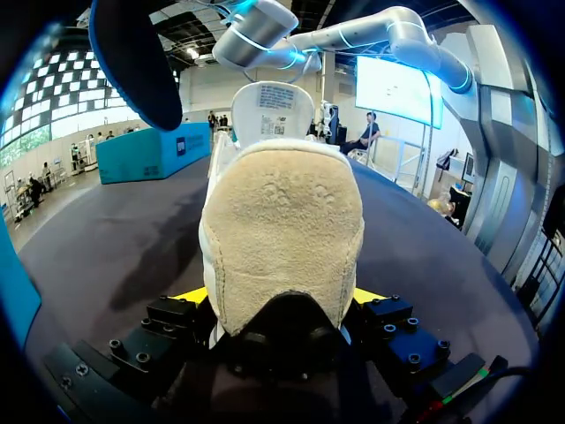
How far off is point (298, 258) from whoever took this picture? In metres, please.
It's 0.066 m away.
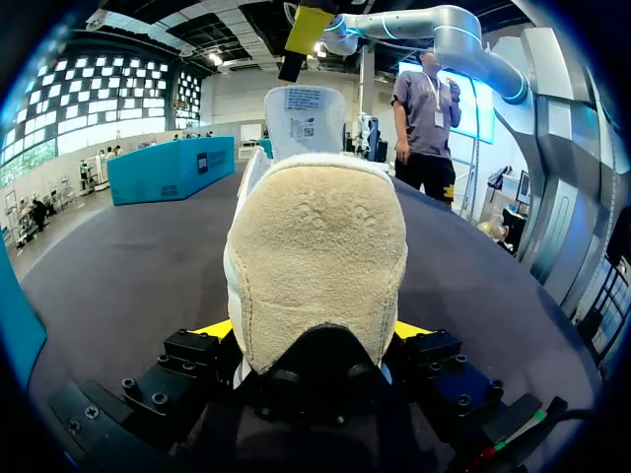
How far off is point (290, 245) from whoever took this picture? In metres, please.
It's 0.063 m away.
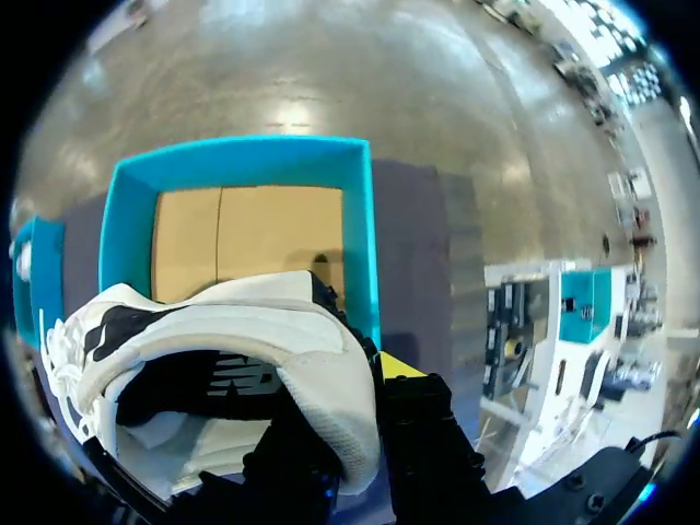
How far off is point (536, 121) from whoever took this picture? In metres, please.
It's 1.996 m away.
